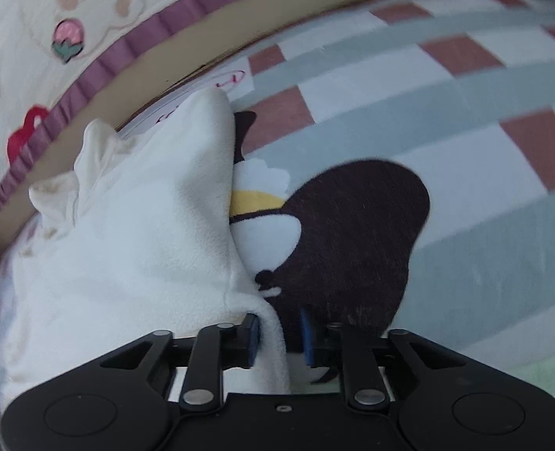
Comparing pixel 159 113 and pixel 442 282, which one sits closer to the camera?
pixel 442 282

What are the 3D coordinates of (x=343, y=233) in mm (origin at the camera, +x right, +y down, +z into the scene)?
(40, 4, 172)

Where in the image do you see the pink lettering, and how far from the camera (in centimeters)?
(232, 79), 33.1 centimeters

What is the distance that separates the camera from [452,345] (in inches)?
4.60

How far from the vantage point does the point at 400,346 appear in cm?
7.5

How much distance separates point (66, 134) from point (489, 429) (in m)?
0.621

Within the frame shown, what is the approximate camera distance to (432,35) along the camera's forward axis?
0.752 feet

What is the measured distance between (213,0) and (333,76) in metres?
0.226

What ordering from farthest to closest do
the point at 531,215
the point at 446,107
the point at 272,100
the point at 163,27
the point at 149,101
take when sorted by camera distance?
the point at 149,101, the point at 163,27, the point at 272,100, the point at 446,107, the point at 531,215

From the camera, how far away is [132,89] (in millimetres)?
394

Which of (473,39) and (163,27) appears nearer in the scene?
(473,39)

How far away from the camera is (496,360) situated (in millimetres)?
102

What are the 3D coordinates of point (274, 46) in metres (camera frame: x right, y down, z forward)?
(-0.005, -0.240, 0.335)

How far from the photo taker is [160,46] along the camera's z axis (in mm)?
348

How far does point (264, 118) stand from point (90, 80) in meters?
0.332

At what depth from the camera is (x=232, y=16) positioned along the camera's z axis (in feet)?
1.093

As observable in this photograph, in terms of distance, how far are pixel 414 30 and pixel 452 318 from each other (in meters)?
0.299

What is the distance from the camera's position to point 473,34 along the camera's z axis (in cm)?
20.8
